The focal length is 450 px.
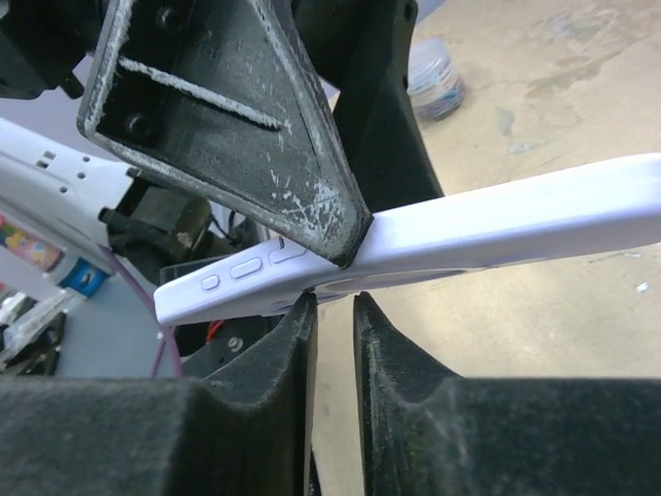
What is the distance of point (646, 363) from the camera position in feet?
0.716

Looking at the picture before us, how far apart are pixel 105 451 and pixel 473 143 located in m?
0.402

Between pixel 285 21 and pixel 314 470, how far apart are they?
11.01 inches

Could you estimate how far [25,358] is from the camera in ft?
2.412

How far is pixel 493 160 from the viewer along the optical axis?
14.42 inches

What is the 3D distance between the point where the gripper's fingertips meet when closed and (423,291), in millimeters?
195

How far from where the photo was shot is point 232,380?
0.250ft

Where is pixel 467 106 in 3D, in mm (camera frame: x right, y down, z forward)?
(131, -135, 428)

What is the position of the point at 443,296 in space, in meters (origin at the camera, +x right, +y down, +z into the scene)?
(0.081, 0.034, 0.318)

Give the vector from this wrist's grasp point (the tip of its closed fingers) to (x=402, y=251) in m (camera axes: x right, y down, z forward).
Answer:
(0.014, -0.017, -0.051)

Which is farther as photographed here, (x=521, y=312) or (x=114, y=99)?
(x=521, y=312)

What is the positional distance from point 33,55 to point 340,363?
0.267 m

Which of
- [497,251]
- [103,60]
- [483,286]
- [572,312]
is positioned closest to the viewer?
[497,251]

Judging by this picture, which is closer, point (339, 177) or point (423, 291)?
point (339, 177)

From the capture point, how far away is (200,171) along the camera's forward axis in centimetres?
12.0

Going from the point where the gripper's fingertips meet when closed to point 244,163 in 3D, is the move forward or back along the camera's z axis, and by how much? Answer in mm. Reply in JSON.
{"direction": "back", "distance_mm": 36}

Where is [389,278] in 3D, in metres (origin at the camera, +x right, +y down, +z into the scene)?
(0.016, 0.008, 0.119)

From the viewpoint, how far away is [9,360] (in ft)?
2.576

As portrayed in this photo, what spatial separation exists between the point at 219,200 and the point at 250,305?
3.6 cm

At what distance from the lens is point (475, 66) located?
458mm

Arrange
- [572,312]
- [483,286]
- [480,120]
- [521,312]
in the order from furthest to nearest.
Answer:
[480,120], [483,286], [521,312], [572,312]

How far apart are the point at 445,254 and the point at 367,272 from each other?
0.067 ft

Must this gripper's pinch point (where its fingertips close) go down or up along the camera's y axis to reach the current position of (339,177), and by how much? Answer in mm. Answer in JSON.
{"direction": "up", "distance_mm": 33}

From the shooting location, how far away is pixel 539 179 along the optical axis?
0.280ft

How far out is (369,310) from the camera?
12.2cm

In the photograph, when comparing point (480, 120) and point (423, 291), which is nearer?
point (423, 291)
